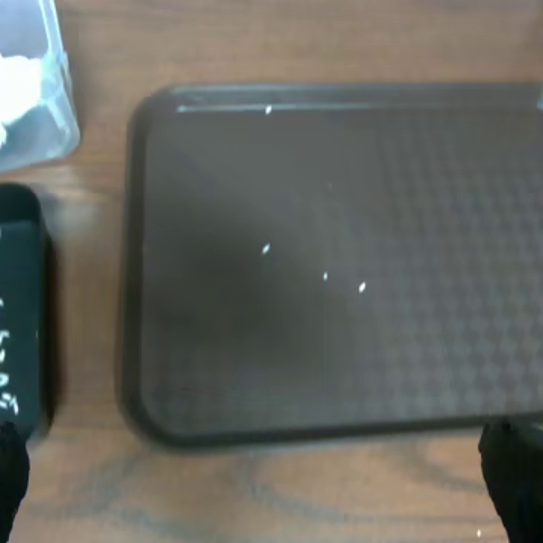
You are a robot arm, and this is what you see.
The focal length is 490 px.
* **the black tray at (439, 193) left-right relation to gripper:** right
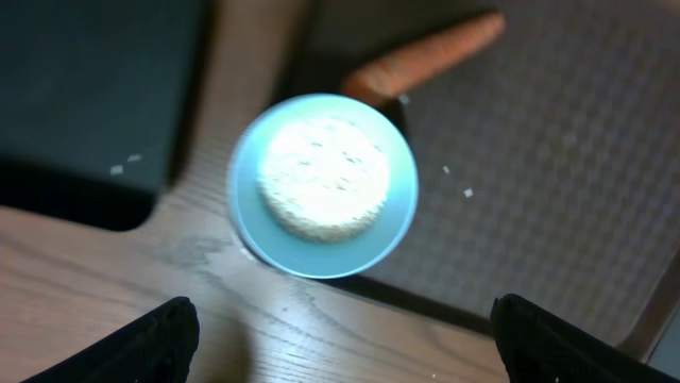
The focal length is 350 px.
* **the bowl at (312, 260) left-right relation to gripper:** left
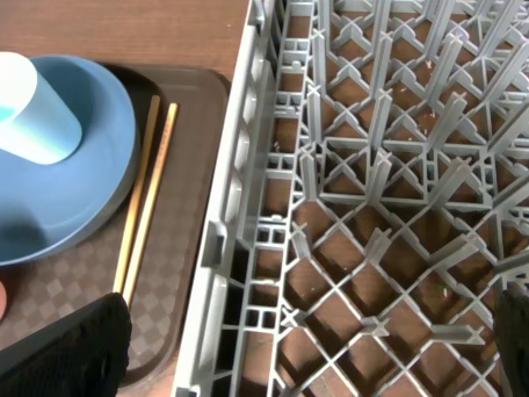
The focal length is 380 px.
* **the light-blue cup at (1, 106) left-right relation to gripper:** left
